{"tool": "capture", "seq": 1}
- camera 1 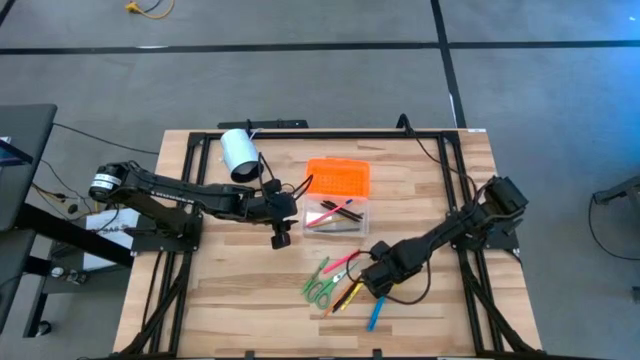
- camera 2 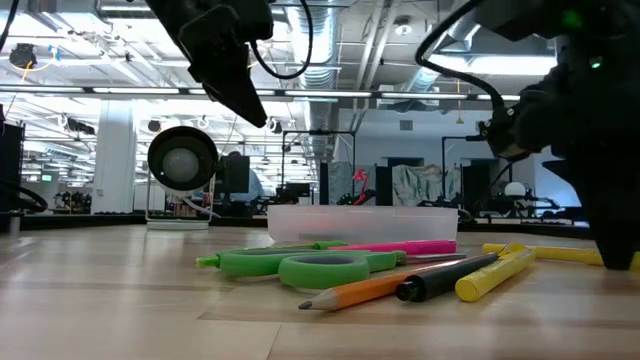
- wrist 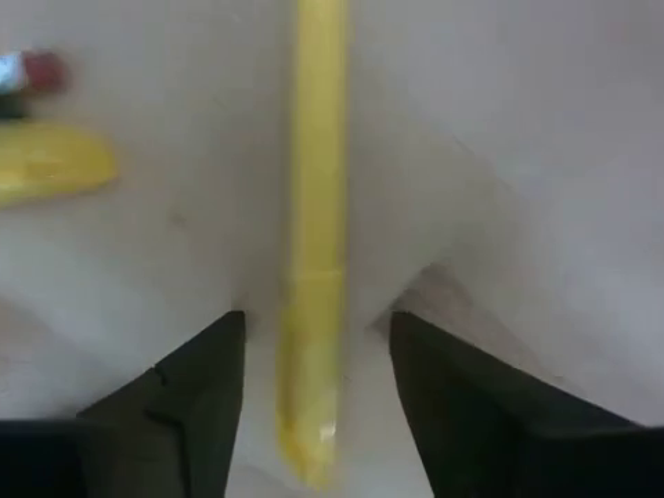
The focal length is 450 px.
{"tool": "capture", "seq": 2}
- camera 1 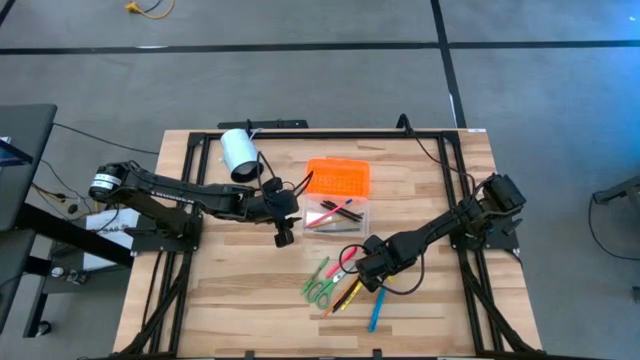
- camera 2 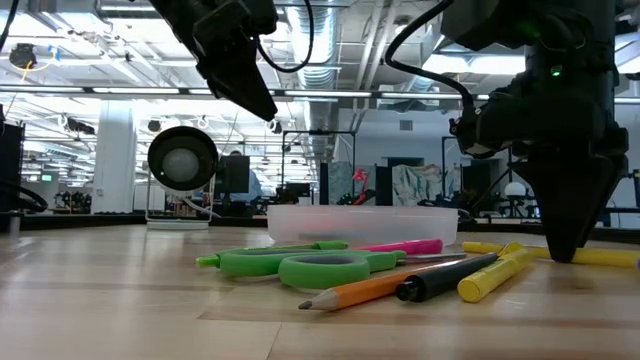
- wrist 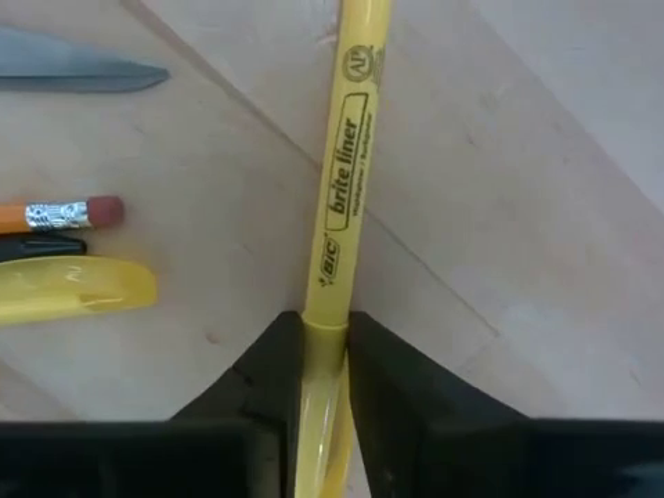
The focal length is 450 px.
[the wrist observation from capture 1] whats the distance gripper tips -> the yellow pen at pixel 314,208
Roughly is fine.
3 cm.
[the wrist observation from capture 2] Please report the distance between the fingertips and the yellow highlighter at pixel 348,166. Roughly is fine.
4 cm.
